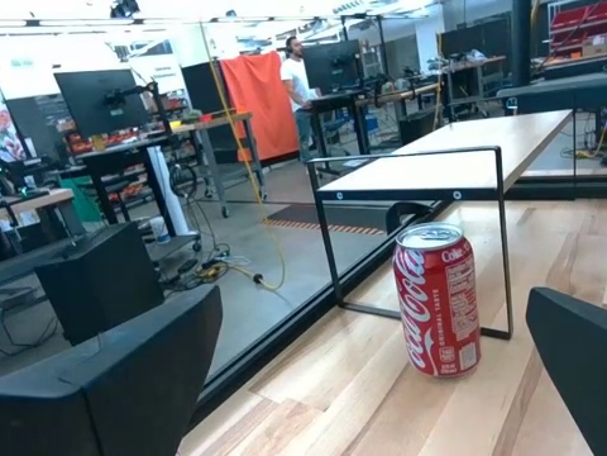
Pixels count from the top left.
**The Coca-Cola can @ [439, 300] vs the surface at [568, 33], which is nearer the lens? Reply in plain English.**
Going with the Coca-Cola can @ [439, 300].

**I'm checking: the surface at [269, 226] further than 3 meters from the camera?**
Yes.

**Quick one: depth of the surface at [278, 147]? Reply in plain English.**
It's roughly 5.12 meters from the lens.

